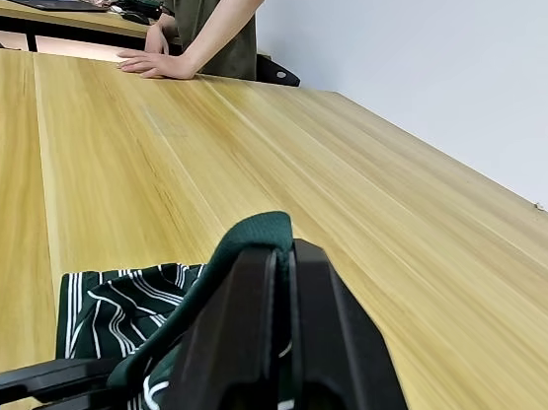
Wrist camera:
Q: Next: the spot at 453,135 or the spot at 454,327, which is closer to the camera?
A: the spot at 454,327
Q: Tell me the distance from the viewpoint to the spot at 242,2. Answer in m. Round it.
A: 0.77 meters
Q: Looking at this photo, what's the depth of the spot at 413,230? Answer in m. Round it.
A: 0.44 meters
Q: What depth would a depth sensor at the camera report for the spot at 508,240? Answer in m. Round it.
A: 0.48 meters
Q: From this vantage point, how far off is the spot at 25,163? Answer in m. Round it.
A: 0.37 meters
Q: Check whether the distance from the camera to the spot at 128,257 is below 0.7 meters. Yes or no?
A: yes
